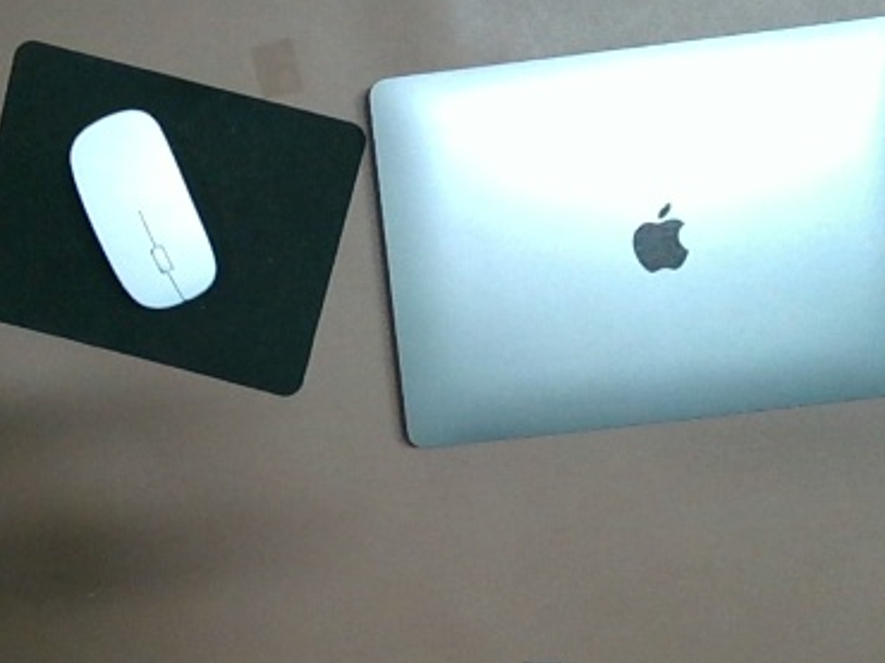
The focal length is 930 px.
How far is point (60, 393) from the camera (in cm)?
55.0
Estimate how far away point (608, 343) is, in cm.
52.6
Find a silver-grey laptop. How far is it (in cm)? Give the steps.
Position in the image: (651, 233)
Opposite edges: (642, 48), (685, 416)
Size in the image = sqrt((685 - 642)^2 + (416 - 48)^2) = 371 px
True size ≈ 20.8 cm
Distance = focal length * true size / size in the image = 930 * 20.8 / 371 = 52.1 cm
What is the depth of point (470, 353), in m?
0.530
